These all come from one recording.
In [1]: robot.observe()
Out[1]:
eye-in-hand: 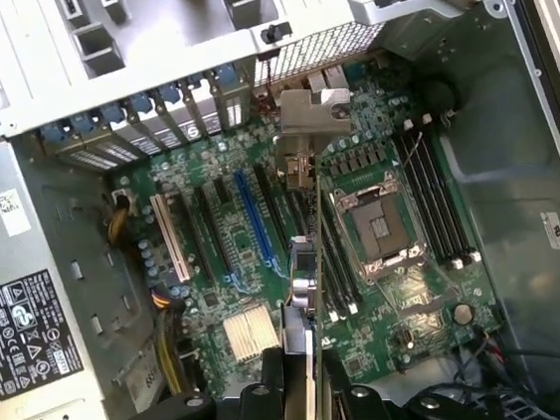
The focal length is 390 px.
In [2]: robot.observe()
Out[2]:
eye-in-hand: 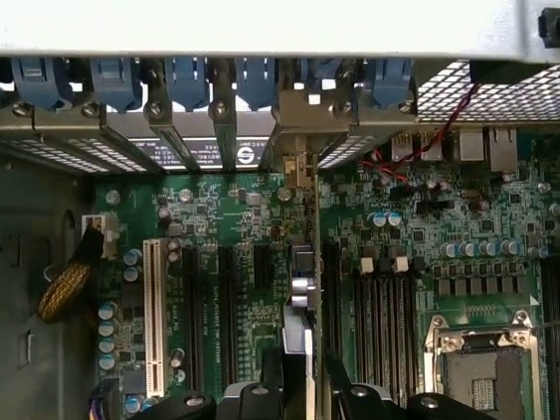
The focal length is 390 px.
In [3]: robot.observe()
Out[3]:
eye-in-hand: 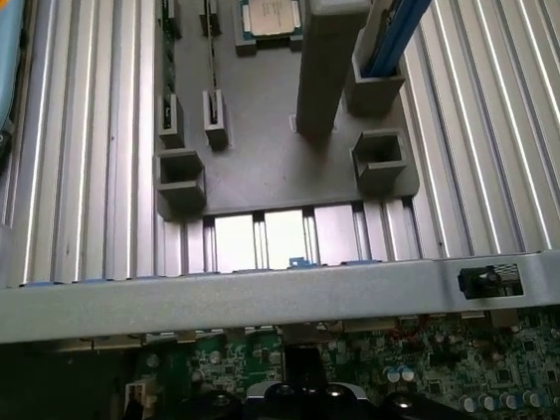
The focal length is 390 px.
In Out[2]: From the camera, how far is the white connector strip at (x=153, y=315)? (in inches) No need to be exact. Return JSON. {"estimate_in": 8}
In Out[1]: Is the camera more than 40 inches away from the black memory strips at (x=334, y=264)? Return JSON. {"estimate": false}
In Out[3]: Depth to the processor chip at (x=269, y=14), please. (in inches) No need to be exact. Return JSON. {"estimate_in": 14}
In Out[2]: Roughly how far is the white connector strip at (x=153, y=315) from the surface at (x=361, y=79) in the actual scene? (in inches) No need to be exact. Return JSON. {"estimate_in": 7}
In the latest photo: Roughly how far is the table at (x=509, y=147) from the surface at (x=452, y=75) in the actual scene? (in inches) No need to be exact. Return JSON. {"estimate_in": 3}
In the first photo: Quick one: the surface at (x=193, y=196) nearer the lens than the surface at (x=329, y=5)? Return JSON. {"estimate": false}
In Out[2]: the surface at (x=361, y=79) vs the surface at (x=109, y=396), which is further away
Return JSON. {"estimate": "surface at (x=109, y=396)"}
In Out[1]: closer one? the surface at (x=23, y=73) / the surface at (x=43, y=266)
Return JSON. {"estimate": "surface at (x=43, y=266)"}
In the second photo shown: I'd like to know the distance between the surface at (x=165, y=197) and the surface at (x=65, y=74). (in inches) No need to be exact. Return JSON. {"estimate_in": 5}
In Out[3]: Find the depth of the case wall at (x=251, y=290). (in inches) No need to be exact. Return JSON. {"estimate_in": 5}
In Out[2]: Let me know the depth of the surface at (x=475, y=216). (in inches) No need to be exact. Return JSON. {"estimate_in": 10}
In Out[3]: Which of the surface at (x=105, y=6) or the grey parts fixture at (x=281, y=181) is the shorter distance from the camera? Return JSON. {"estimate": "grey parts fixture at (x=281, y=181)"}
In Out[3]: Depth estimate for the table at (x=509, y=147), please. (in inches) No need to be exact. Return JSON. {"estimate_in": 13}
